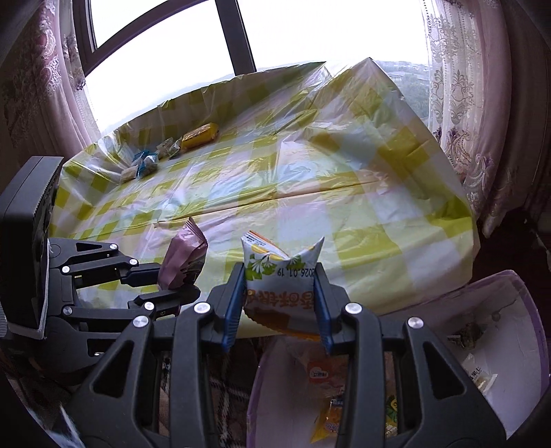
Query: What is the distance between the yellow checked plastic cloth located at 310,165 and the yellow bar located at 201,134, measured point to point in meters?
Result: 0.374
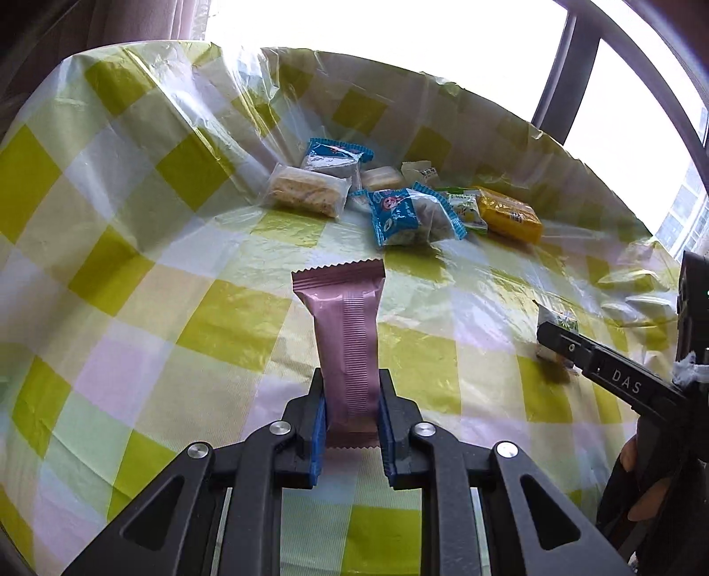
Query: What is the distance between the blue-wrapped snack located at 408,215 and the checked tablecloth located at 132,265, measured point to point in meters?
Result: 0.223
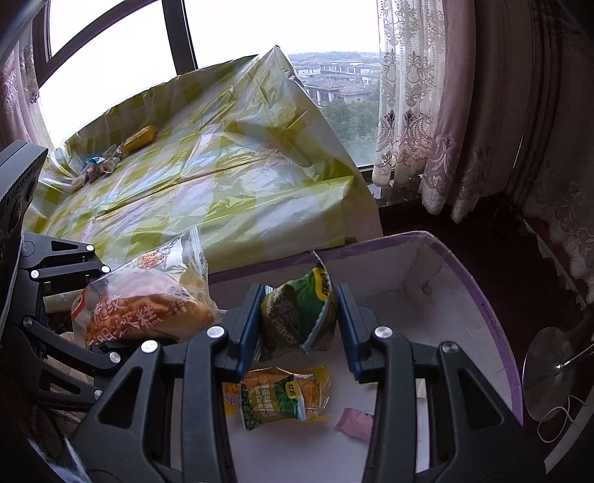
Query: What is the distance between the surface at 204,146 and the green pea packet located at 297,320, measured point to point in meters?
Result: 0.392
